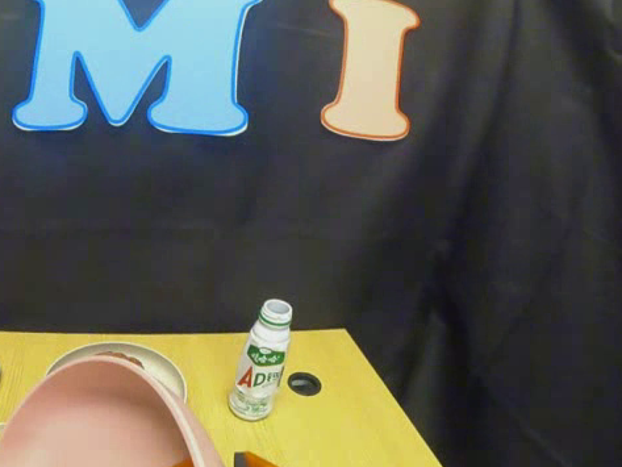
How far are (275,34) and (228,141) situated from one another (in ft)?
0.687

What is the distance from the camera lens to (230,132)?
63.2 centimetres

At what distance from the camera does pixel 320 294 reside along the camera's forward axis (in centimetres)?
81.3

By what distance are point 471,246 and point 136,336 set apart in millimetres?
684

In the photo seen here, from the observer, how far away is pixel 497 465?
70.2cm

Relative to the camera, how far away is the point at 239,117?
628 mm

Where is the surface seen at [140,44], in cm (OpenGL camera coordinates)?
(-22.4, 32.1, -52.9)

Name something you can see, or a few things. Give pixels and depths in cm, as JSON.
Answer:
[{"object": "wooden table", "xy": [387, 454], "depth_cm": 51.5}]

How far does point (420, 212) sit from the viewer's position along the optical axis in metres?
0.829

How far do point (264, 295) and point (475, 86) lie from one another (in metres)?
0.621

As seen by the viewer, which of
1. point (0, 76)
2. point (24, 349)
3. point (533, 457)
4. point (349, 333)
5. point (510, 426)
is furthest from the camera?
point (349, 333)

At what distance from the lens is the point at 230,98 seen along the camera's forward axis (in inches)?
24.06

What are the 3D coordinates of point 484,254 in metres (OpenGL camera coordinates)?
(0.356, -0.038, -0.829)

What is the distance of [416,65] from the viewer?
27.63 inches

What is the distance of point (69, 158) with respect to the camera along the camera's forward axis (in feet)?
1.806

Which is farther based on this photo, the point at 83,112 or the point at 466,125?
the point at 466,125

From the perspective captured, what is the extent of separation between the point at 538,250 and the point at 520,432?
392 millimetres

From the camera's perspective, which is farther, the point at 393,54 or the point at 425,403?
the point at 425,403
